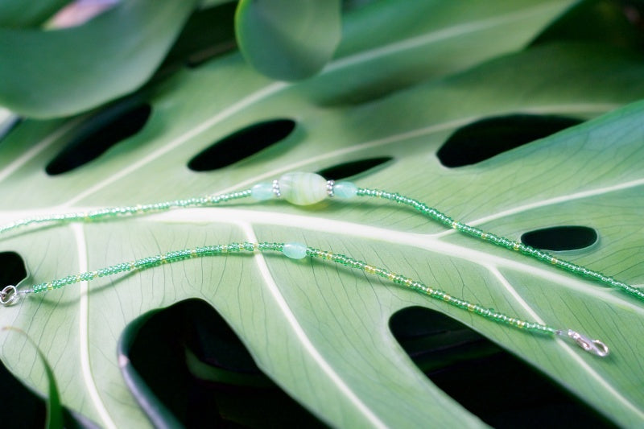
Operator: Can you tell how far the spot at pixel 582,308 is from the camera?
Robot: 21.6 cm
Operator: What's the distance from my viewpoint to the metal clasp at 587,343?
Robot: 20.7 cm
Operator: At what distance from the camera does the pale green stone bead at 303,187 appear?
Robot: 24.1 cm
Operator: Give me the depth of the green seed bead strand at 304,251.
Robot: 22.9 cm
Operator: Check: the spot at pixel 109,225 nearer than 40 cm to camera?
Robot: yes
